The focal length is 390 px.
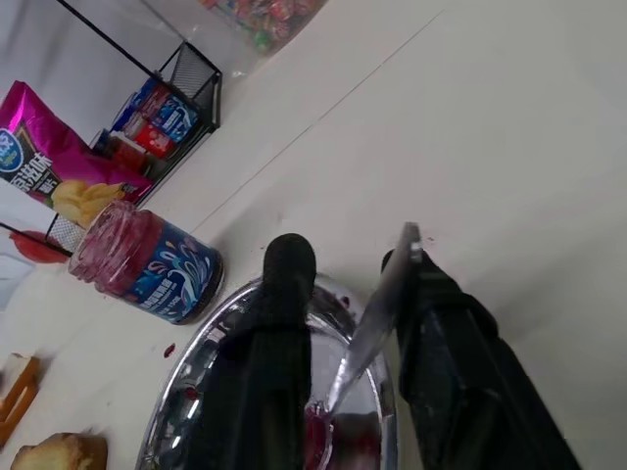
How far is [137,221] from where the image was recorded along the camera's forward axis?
0.240 m

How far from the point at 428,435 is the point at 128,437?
26.2 cm

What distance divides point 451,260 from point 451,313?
96mm

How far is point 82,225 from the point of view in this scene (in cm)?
55.6

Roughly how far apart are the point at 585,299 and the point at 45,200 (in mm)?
598

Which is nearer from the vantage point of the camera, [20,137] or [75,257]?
[75,257]

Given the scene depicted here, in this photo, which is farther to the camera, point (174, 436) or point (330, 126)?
point (330, 126)

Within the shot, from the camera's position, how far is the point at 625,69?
154 mm

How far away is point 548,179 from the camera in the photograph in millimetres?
151

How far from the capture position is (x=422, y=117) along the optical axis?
0.224 meters

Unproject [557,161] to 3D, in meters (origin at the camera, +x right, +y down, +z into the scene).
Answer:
(0.100, -0.030, 0.152)

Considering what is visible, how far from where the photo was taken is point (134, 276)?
235mm

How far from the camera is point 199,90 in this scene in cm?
52.5

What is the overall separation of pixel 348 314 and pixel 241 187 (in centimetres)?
23.0

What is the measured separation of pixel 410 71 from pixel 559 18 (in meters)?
0.087

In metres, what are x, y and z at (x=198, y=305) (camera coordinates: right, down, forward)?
(-0.073, 0.047, 0.260)

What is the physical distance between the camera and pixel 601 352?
0.364 feet

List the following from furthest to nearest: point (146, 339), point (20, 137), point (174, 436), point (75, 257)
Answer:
point (20, 137), point (146, 339), point (75, 257), point (174, 436)

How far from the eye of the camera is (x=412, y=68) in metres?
0.260

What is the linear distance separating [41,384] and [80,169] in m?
0.266

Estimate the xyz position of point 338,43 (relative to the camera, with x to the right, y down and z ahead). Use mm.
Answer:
(30, -184, 369)

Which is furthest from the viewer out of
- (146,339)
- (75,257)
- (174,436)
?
(146,339)

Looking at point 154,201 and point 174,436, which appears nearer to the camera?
point 174,436
